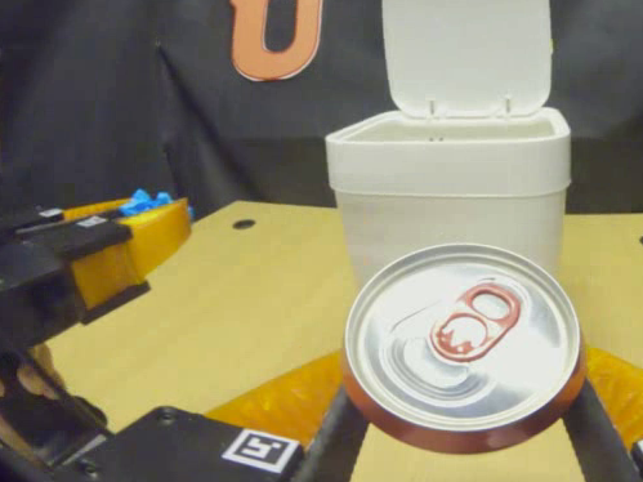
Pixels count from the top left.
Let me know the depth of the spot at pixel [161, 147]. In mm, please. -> Looks like 1118 millimetres.
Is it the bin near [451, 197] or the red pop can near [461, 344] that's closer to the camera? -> The red pop can, it seems.
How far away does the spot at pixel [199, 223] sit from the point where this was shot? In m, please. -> About 0.924 metres.
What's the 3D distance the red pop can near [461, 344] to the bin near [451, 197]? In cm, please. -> Around 18.5 centimetres, point to point.
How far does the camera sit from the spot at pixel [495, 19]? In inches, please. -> Estimated at 13.3 inches.
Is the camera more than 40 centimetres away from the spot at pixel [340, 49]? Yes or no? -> Yes.
